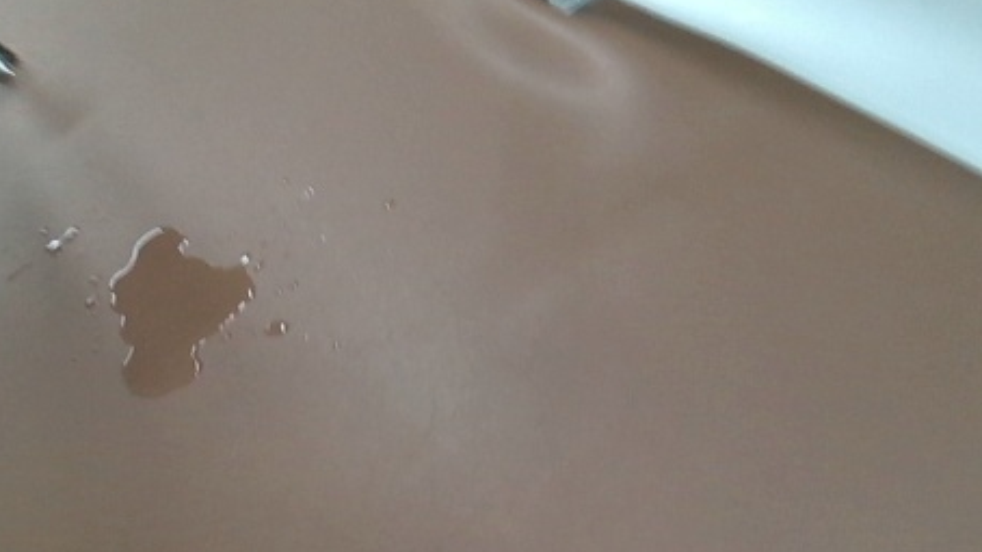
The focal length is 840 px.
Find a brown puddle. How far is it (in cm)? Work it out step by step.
Position in the image: (174, 299)
Edges: (123, 373), (200, 260)
Span in the image = sqrt((200 - 123)**2 + (373 - 260)**2) = 137 px
True span ~ 10.6 cm
Distance = focal length * true span / span in the image = 840 * 10.6 / 137 = 65.0 cm
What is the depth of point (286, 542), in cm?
50.6
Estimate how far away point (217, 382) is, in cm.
59.0
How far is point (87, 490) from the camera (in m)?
0.581
